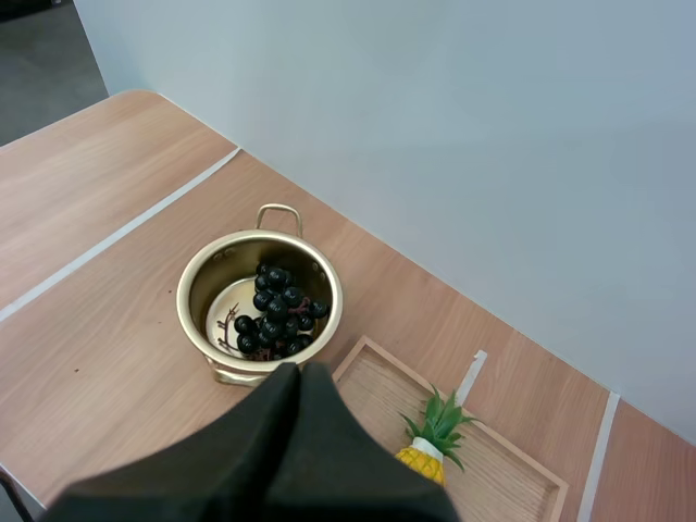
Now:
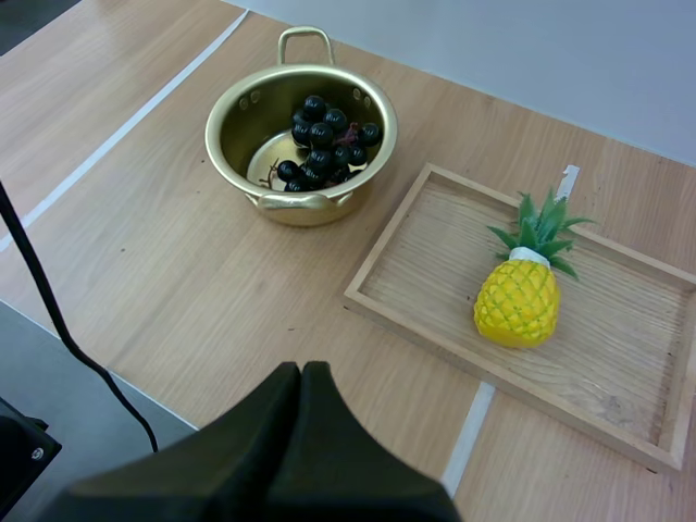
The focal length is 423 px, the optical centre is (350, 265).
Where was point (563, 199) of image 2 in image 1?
[460, 407]
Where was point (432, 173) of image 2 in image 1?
[365, 345]
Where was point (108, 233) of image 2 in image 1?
[66, 349]
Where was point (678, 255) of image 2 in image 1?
[550, 448]
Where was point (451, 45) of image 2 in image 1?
[403, 229]
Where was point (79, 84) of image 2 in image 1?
[71, 189]
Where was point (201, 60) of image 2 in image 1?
[188, 188]
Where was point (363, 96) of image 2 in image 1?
[320, 271]
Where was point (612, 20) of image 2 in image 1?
[521, 256]
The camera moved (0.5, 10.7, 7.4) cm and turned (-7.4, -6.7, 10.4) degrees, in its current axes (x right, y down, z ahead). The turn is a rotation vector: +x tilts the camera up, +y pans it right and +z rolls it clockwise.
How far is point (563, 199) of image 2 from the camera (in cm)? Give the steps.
In image 1: (460, 407)
Lens distortion: small
Without the rotation = (460, 407) rotated by (7.4, 6.7, -10.4) degrees = (530, 327)
Parallax in y = 327 − 199 = 128 px
Pixels from centre = 327 − 265 = 62 px
Depth = (focal length × move down − pixels from centre × move ahead) ÷ parallax = (423 × 10.7 − 62 × 7.4) ÷ 128 = (4526.1 − 458.8) ÷ 128 = 4067.3 ÷ 128 = 31.8 cm
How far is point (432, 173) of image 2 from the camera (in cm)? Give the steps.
In image 1: (365, 345)
Lens distortion: small
Without the rotation = (365, 345) rotated by (7.4, 6.7, -10.4) degrees = (423, 282)
Parallax in y = 282 − 173 = 109 px
Pixels from centre = 282 − 265 = 17 px
Depth = (focal length × move down − pixels from centre × move ahead) ÷ parallax = (423 × 10.7 − 17 × 7.4) ÷ 109 = (4526.1 − 125.8) ÷ 109 = 4400.3 ÷ 109 = 40.4 cm
